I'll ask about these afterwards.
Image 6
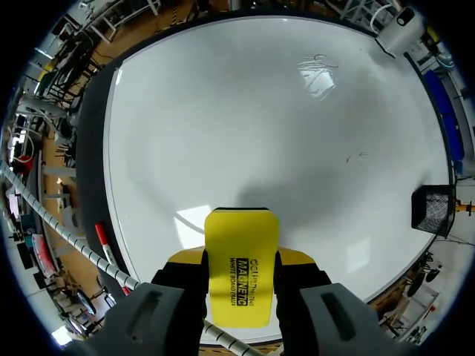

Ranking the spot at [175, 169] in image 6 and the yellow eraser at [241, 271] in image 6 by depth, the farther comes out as the spot at [175, 169] in image 6.
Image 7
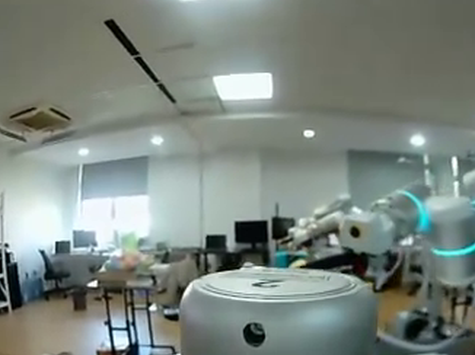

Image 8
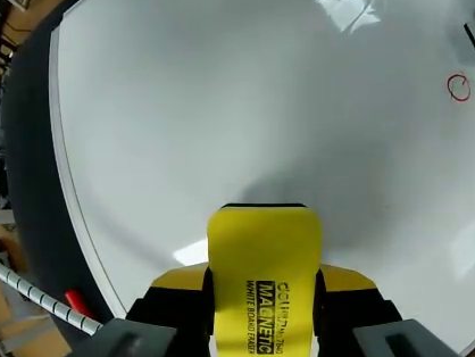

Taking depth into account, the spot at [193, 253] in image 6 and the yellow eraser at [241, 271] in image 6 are three centimetres apart.
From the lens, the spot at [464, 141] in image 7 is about four hundred sixteen centimetres away.
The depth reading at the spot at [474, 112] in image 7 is three hundred twenty centimetres.
